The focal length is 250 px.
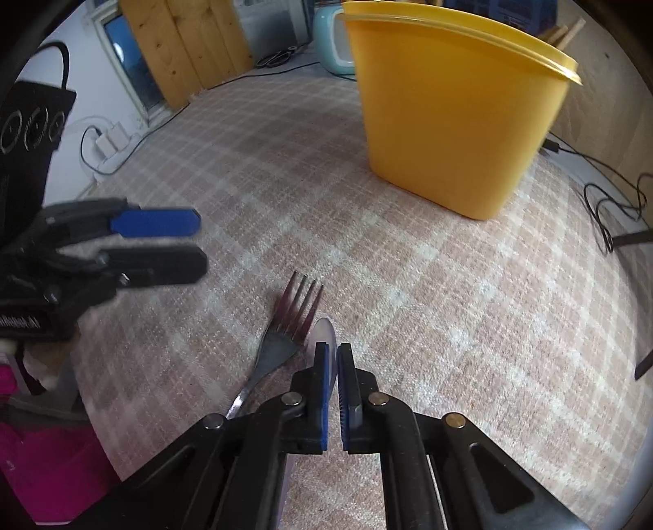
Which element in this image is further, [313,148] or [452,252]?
[313,148]

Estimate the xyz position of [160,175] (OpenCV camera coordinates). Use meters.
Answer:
(-0.223, -0.142, 0.255)

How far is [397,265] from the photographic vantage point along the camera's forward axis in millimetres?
157

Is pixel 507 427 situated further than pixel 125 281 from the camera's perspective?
Yes

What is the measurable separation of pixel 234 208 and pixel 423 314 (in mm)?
170

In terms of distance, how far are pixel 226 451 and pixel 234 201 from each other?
0.642ft

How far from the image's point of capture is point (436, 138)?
122 mm

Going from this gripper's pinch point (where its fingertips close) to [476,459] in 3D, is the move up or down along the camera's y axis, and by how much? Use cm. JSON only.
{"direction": "down", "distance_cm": 1.8}

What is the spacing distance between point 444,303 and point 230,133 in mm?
311

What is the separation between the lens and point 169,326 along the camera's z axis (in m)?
0.160

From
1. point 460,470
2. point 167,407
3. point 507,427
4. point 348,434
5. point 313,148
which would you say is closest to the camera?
point 460,470

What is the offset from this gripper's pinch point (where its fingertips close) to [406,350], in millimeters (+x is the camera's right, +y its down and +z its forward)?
(43, 2, 5)

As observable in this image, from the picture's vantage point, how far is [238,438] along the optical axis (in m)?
0.069

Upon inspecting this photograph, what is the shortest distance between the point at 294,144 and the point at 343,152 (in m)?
0.054

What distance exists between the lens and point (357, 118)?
23.9 cm

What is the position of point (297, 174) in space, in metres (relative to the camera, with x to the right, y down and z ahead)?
(-0.028, -0.096, 0.206)

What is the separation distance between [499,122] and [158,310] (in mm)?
260

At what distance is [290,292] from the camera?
15.7cm

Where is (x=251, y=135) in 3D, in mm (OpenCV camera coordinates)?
(-92, -175, 252)

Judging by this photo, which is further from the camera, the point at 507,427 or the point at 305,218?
the point at 305,218

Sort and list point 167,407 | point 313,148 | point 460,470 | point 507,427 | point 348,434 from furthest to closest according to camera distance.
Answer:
point 313,148 → point 167,407 → point 507,427 → point 348,434 → point 460,470

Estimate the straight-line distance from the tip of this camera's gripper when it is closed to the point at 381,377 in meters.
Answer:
0.032

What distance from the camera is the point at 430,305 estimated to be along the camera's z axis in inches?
5.60

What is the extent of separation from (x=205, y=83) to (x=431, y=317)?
634mm

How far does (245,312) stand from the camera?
0.514 feet

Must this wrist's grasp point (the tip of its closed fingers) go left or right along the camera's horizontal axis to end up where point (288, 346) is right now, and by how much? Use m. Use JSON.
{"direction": "left", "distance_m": 0.025}

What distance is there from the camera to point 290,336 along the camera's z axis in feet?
0.477
